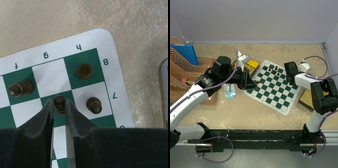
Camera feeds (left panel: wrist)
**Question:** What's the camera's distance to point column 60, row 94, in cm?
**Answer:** 16.8cm

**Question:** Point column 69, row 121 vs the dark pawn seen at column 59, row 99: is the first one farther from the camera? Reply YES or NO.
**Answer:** NO

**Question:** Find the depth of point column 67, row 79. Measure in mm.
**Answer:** 168mm

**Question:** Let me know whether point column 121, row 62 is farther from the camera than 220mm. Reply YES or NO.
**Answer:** NO

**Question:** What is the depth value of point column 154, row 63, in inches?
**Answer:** 6.8in

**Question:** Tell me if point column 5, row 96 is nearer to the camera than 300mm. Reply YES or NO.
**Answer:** YES

